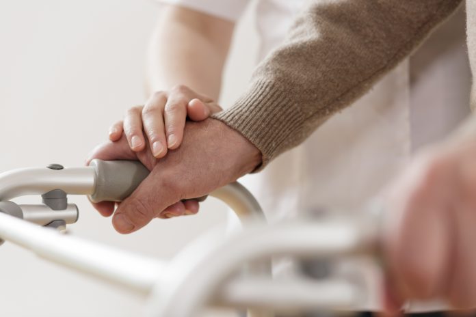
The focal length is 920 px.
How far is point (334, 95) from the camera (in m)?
0.99
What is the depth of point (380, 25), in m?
1.01
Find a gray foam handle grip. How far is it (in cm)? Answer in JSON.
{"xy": [118, 180], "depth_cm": 90.2}
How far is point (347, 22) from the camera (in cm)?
100.3
